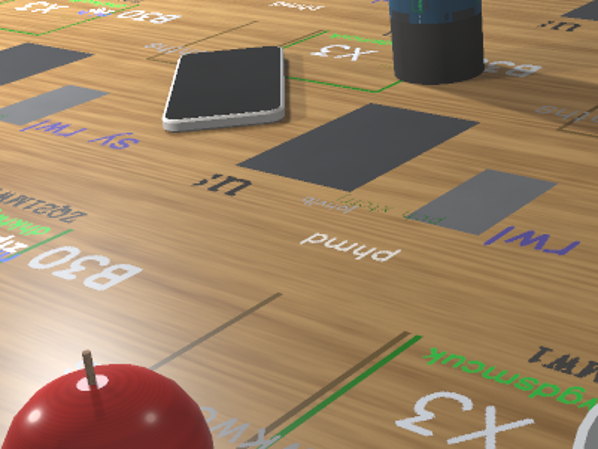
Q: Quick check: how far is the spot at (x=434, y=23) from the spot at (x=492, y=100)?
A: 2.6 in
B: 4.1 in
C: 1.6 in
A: A
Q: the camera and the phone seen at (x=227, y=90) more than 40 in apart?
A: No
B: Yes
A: A
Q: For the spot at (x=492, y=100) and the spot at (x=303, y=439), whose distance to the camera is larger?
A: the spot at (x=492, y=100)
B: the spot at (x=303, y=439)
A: A
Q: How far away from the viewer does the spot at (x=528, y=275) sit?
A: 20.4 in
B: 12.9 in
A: A
